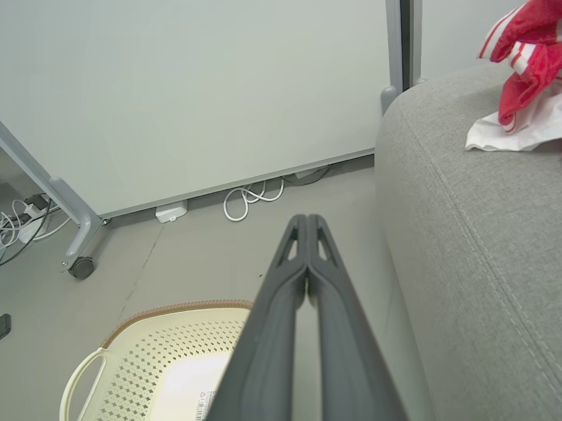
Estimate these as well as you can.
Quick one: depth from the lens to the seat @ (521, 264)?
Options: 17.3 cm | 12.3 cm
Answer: 17.3 cm
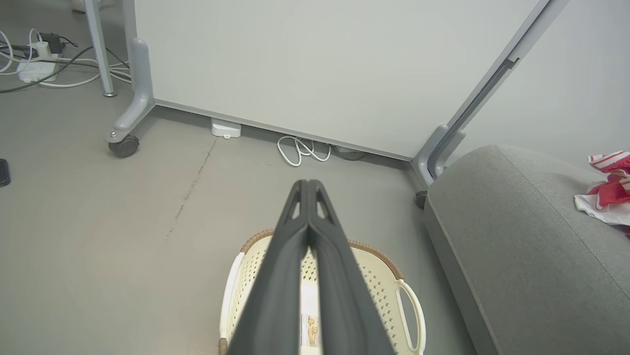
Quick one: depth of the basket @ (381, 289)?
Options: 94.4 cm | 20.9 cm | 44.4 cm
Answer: 44.4 cm
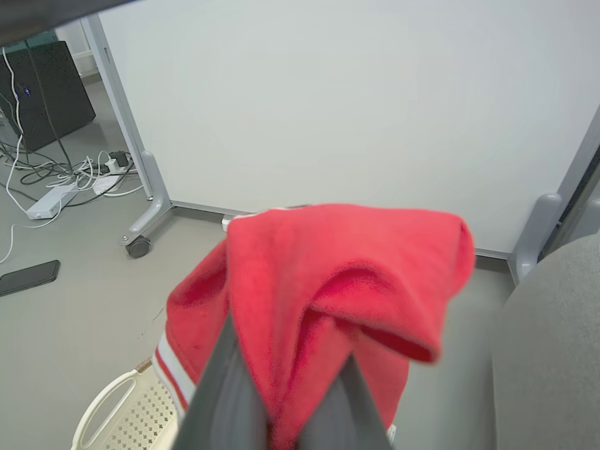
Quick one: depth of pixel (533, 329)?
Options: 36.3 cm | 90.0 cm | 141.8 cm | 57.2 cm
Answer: 36.3 cm
